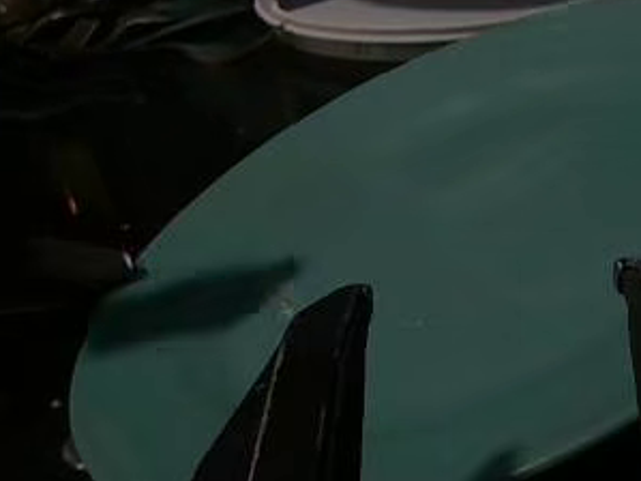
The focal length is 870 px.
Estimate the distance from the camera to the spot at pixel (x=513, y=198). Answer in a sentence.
Seen from the camera, the spot at pixel (x=513, y=198) lies at a depth of 26.1 centimeters.
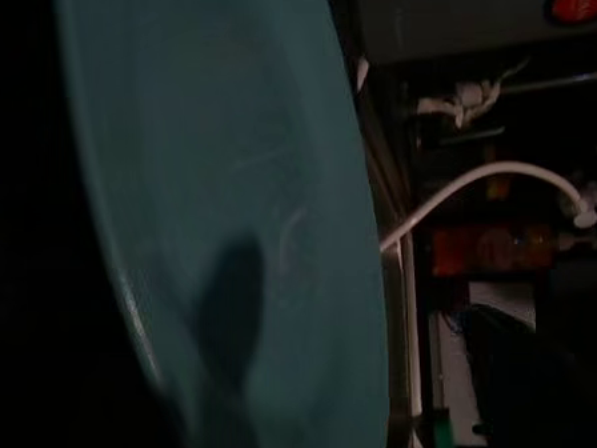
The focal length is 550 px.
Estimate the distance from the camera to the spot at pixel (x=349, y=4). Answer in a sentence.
Seen from the camera, the spot at pixel (x=349, y=4) lies at a depth of 43.8 centimeters.
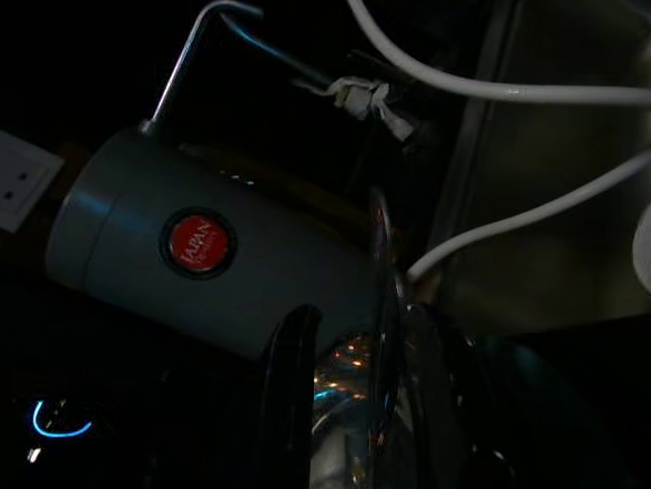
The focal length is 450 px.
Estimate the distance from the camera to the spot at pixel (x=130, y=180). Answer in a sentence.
Seen from the camera, the spot at pixel (x=130, y=180) lies at a depth of 28.8 centimeters.
